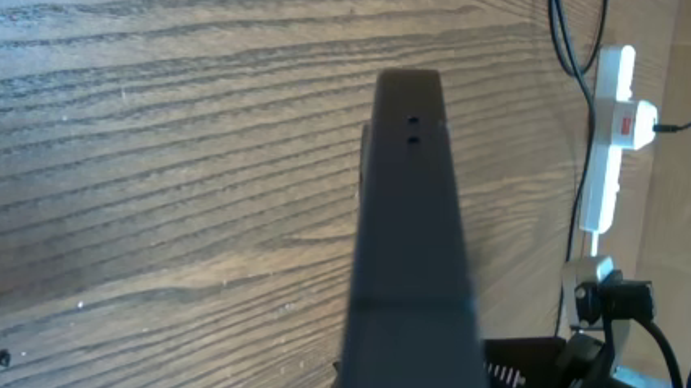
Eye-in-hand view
From where the picture was taken, the spot at pixel (x=268, y=226) is about 230 millimetres away.
The range from the camera to the spot at pixel (x=195, y=7) is 189 millimetres.
The spot at pixel (x=177, y=140) sits 192 millimetres from the camera.
Compared with the spot at pixel (x=203, y=5), the spot at pixel (x=240, y=255) is farther from the lens by 30 millimetres.
The distance of the spot at pixel (x=177, y=140) from the spot at pixel (x=635, y=88) is about 679 millimetres.
Looking at the spot at pixel (x=487, y=273) and the spot at pixel (x=635, y=88), what sits nearer the lens is the spot at pixel (x=487, y=273).
The vector from the spot at pixel (x=268, y=226) to the spot at pixel (x=240, y=255) has a length of 17 millimetres.
As the crow flies, the spot at pixel (x=203, y=5) to the spot at pixel (x=195, y=7) is 4 millimetres.
